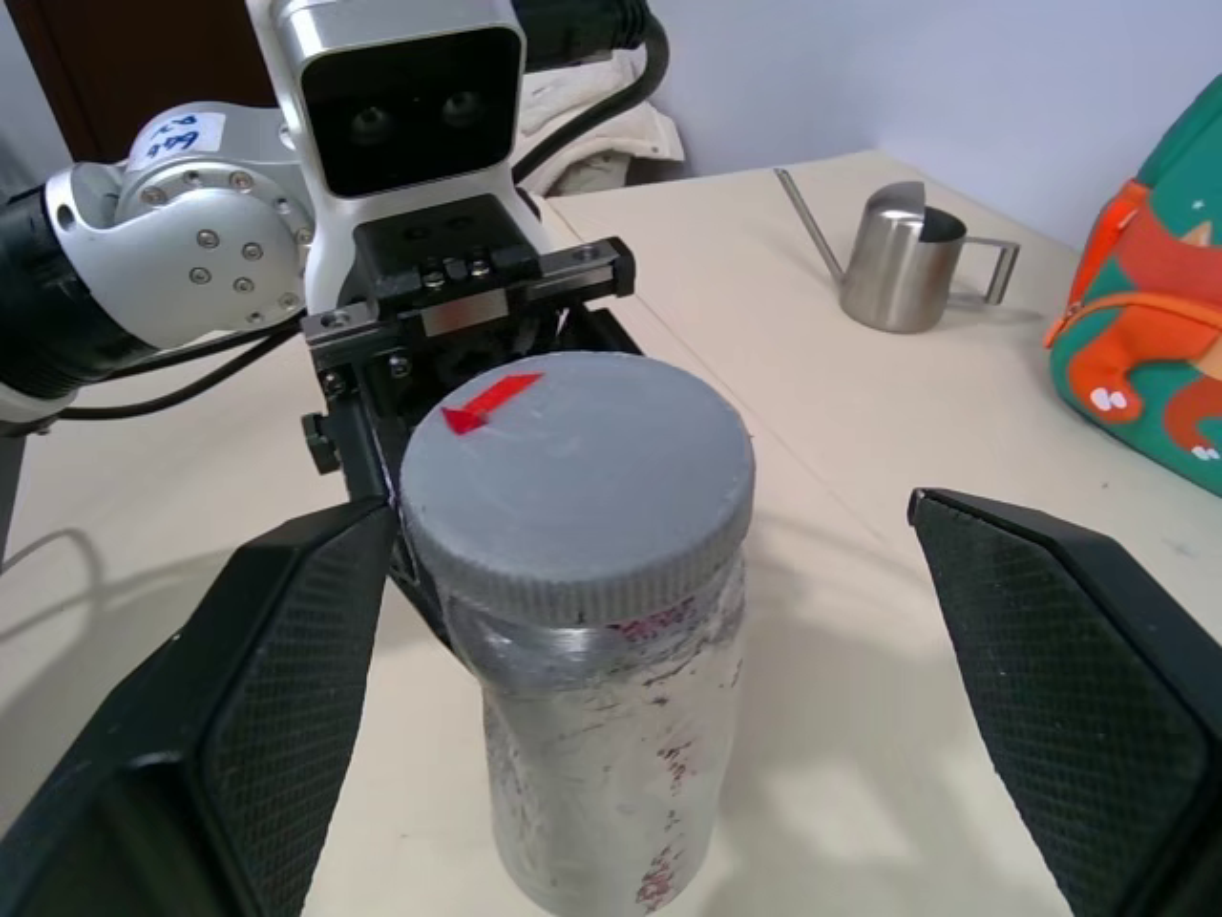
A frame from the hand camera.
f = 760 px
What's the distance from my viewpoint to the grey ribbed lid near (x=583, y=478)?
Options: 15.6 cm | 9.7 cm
9.7 cm
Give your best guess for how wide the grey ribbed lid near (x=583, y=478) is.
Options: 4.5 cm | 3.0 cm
4.5 cm
